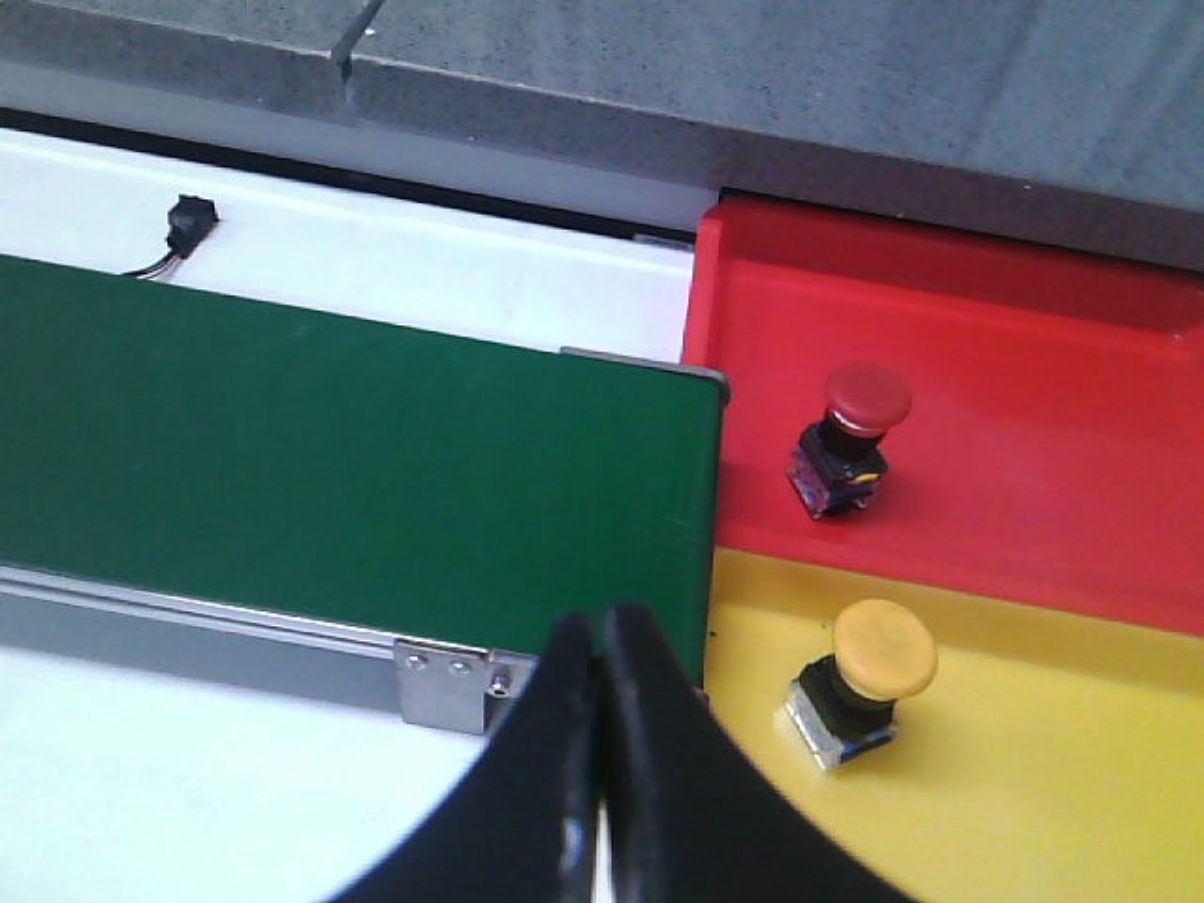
Give the yellow button's coordinates in the camera frame, in centimetres, with axes x right, y down, z forward.

(10.4, 7.9, 33.6)

